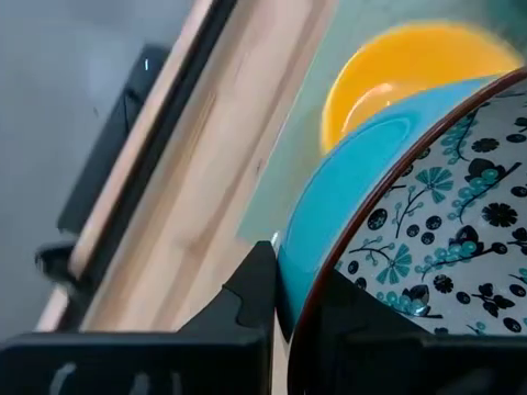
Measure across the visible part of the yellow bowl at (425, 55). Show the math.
True size ≈ 10.3 cm
Edges: (324, 106), (488, 33)
Apparent size = sqrt((488 - 324)^2 + (106 - 33)^2) = 180 px
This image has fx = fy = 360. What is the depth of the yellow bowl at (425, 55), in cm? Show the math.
Depth = focal length * true size / apparent size = 360 * 10.3 / 180 = 20.6 cm
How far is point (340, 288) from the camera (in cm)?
7.5
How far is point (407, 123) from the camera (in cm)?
8.1
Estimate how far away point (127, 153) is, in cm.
42.3
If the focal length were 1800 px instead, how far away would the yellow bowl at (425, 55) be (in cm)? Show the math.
Depth = focal length * true size / apparent size = 1800 * 10.3 / 180 = 103.0 cm
